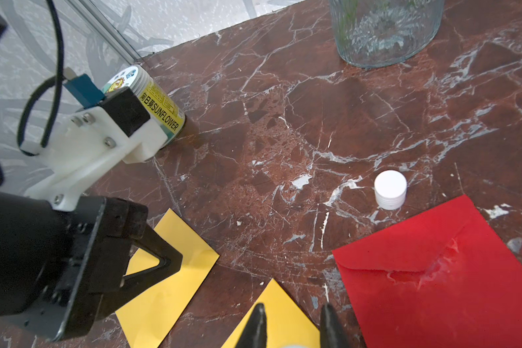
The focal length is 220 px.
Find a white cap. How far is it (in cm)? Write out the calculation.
Pixel: (390, 182)
Edge pixels: (390, 170), (390, 209)
Apparent size = 209 - 170 = 39 px
Real size: about 3.0 cm
Distance from the camera = focal length * real size / apparent size = 220 * 3.0 / 39 = 16.9 cm
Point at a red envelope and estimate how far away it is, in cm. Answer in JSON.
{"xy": [456, 315], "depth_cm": 14.1}
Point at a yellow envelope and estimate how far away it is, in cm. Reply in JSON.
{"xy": [148, 317], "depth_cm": 22.0}
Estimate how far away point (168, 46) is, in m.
0.598
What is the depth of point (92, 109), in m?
0.144
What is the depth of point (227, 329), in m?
0.189
